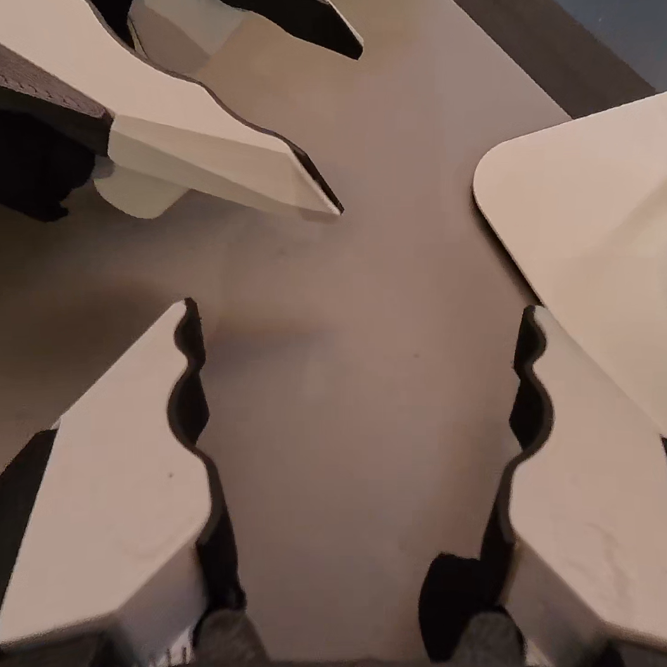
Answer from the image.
Question: Distance from camera: which is greater, the spot at pixel (82, 489) or the spot at pixel (320, 436)?
Answer: spot at pixel (320, 436)

Question: Distance from camera: which is greater, the spot at pixel (192, 194) or the spot at pixel (297, 522)?
Answer: spot at pixel (192, 194)

Question: Distance from camera: which is greater, the spot at pixel (258, 217) or the spot at pixel (313, 365)?
Answer: spot at pixel (258, 217)

Question: How far is the spot at pixel (251, 664) from me, looking through this camera (millimeters)? Number only.
Answer: 51

Question: The spot at pixel (258, 217) to the spot at pixel (297, 522), how far (millimeters)? Number only.
Answer: 121

Question: Could you work out the distance between the spot at pixel (320, 436) and the spot at pixel (313, 365) (millimeters)? Number only.
Answer: 26

Question: Find the distance between the spot at pixel (251, 664) and the spot at pixel (82, 489). Use millimeters. Number only.
Answer: 41

